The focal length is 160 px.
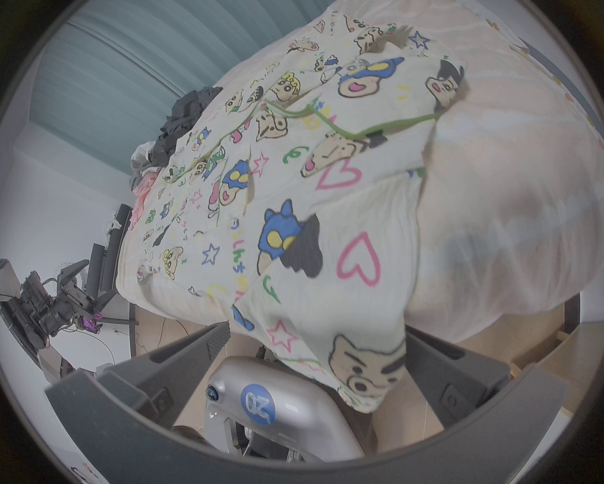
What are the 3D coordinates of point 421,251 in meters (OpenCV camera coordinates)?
(0.059, 0.004, 0.070)

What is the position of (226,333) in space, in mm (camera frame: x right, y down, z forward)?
(-46, 55, 86)

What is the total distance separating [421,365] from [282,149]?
16.4 centimetres

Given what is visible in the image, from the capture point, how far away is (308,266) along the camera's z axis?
3.43 inches

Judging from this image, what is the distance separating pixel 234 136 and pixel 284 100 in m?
0.076

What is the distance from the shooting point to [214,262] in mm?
143

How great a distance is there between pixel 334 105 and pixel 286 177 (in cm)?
5.9

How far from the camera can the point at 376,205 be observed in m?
0.070

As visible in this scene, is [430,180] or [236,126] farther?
[236,126]

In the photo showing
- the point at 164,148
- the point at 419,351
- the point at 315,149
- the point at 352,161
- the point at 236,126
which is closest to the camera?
the point at 419,351

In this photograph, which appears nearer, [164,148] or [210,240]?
[210,240]

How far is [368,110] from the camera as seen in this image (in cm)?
7.5

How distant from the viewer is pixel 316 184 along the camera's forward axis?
3.42 inches

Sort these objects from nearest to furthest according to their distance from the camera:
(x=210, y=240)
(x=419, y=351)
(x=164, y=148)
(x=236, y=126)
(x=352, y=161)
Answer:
(x=419, y=351) → (x=352, y=161) → (x=210, y=240) → (x=236, y=126) → (x=164, y=148)

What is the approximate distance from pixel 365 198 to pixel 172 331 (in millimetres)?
1445

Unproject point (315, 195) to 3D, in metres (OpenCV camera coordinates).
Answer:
(0.008, -0.025, 0.085)

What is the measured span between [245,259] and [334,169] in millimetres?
89

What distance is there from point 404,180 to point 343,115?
2.13 inches

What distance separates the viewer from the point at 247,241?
12.2cm

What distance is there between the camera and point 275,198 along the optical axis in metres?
0.110

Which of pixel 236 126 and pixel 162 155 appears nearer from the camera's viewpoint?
pixel 236 126

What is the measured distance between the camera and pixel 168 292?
20.4cm

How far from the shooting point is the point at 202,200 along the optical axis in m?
0.169
